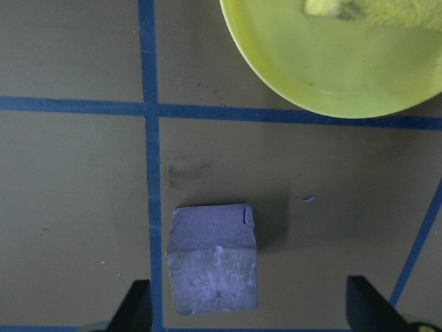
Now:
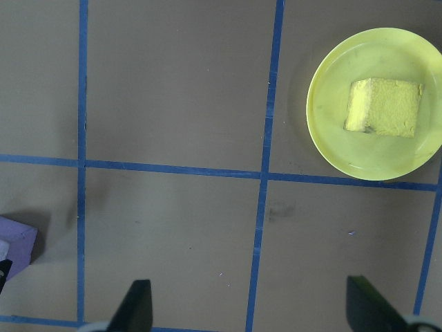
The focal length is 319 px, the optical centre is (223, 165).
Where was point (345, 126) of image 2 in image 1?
[304, 6]
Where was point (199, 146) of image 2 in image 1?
[12, 54]
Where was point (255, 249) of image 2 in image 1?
[151, 227]
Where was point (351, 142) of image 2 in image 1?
[317, 41]
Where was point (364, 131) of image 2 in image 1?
[338, 14]
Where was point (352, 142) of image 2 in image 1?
[318, 40]
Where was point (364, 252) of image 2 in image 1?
[327, 226]
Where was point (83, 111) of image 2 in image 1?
out of view
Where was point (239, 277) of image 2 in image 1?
[133, 264]
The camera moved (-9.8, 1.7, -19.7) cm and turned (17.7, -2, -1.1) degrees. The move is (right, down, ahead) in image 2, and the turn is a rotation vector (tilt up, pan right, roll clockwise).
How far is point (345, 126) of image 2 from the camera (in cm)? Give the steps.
In image 1: (304, 6)
Lens distortion: small
Corrected for the turn = (304, 6) rotated by (-17.7, 2, 1.1) degrees = (310, 116)
Disparity in x = 310 − 345 = -35 px
Pixels from centre = 310 − 223 = 87 px
Depth = (focal length × move right − pixels from centre × move ahead) ÷ disparity = (319 × (-9.8) − 87 × (-19.7)) ÷ (-35) = (-3126.2 − (-1713.9)) ÷ (-35) = -1412.3 ÷ (-35) = 40.4 cm
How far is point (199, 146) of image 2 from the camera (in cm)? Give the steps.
In image 1: (12, 54)
Lens distortion: small
Corrected for the turn = (12, 54) rotated by (-17.7, 2, 1.1) degrees = (40, 154)
Disparity in x = 40 − 199 = -159 px
Pixels from centre = 40 − 223 = -183 px
Depth = (focal length × move right − pixels from centre × move ahead) ÷ disparity = (319 × (-9.8) − (-183) × (-19.7)) ÷ (-159) = (-3126.2 − 3605.1) ÷ (-159) = -6731.3 ÷ (-159) = 42.3 cm
